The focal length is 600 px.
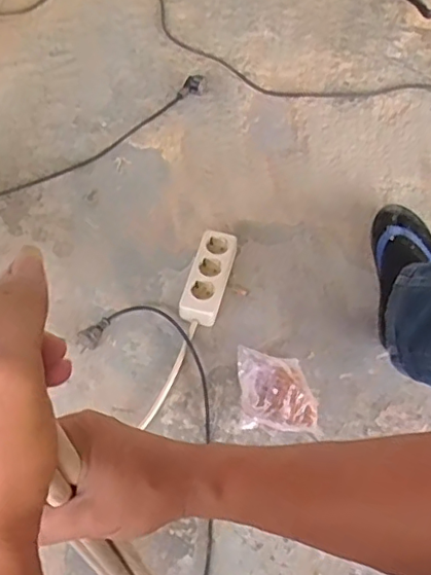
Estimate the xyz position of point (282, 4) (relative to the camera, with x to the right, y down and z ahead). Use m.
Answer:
(0.157, -0.665, 1.467)

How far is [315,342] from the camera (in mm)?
918

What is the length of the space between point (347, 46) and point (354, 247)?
58.0 centimetres

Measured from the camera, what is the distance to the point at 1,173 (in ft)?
3.644

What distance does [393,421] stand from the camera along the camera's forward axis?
0.840 m

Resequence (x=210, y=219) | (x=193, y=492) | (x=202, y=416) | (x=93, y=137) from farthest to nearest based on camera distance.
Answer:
(x=93, y=137) → (x=210, y=219) → (x=202, y=416) → (x=193, y=492)

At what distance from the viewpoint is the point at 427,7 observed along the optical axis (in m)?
1.445

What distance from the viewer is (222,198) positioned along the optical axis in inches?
42.72

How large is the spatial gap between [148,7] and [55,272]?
78.0 centimetres

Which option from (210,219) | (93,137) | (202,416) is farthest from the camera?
(93,137)

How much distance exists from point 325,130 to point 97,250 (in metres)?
0.515

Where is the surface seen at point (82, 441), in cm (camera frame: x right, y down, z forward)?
(-8.3, 9.6, 36.5)

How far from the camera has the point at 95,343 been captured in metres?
0.895

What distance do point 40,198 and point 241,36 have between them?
64.2 cm

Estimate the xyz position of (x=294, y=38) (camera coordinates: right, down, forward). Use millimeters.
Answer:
(178, -558, 1394)

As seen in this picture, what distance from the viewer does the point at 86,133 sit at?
1.182m

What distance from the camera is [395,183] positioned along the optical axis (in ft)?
3.643

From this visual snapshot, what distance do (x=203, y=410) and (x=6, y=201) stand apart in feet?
1.732

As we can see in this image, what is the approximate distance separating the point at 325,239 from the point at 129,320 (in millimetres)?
361

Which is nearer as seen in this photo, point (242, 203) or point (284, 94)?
point (242, 203)

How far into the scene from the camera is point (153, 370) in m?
0.888

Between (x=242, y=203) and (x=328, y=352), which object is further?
(x=242, y=203)

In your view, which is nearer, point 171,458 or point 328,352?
point 171,458
